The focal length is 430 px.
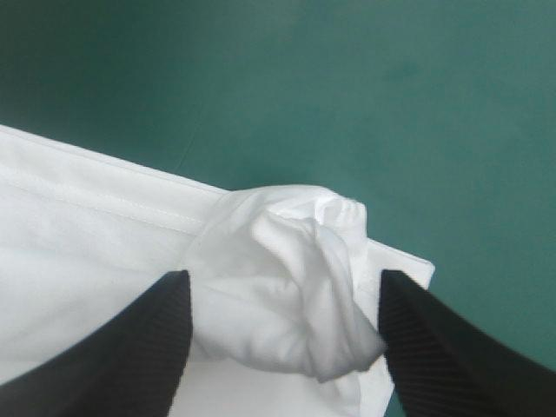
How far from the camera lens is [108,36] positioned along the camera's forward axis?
0.192 m

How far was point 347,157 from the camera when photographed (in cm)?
19.6

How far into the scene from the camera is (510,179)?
7.84 inches

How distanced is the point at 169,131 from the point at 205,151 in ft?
0.059

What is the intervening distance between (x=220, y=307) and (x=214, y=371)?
0.219 ft

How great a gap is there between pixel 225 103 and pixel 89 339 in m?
0.129

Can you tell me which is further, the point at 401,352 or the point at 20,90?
the point at 20,90

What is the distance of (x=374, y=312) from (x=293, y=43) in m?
0.126

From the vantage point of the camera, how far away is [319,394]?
7.39 inches

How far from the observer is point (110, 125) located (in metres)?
0.191

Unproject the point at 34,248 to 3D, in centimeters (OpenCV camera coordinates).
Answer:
(-9.9, 2.5, 17.7)

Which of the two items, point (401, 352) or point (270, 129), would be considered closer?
point (401, 352)

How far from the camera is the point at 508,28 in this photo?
0.655 ft

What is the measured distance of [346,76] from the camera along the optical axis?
0.196 m

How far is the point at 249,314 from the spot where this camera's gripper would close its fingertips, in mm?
12

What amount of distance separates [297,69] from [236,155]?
4.8 centimetres

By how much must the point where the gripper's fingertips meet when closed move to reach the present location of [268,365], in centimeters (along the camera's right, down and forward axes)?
(-0.4, 1.7, -0.2)

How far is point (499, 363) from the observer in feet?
0.243

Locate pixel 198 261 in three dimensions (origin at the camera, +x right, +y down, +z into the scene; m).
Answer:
(-0.030, 0.028, 0.164)

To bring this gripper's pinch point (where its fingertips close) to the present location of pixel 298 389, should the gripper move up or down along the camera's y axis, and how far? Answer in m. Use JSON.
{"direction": "down", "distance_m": 0.055}

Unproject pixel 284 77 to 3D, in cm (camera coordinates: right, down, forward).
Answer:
(0.3, -5.0, 19.5)

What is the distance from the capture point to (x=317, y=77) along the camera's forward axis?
0.642 feet

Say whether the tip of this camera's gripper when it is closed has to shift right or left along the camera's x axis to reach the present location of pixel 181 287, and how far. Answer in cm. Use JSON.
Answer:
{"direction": "left", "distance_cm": 2.6}

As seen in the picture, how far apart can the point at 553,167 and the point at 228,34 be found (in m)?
0.161

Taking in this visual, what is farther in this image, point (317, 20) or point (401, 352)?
point (317, 20)
